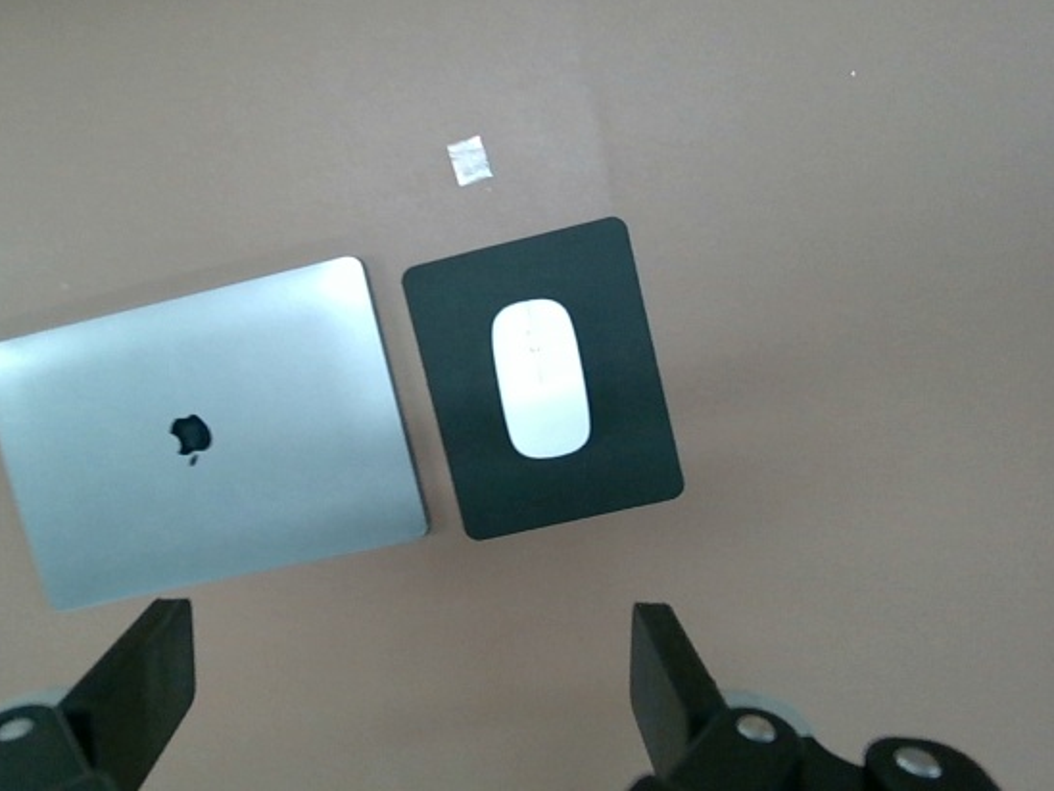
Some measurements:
| direct distance the white mouse at (x=540, y=381)–the closed silver laptop at (x=208, y=427) | 0.25 metres |
| width across the white mouse | 0.06 metres |
| length (the white mouse) | 0.11 metres |
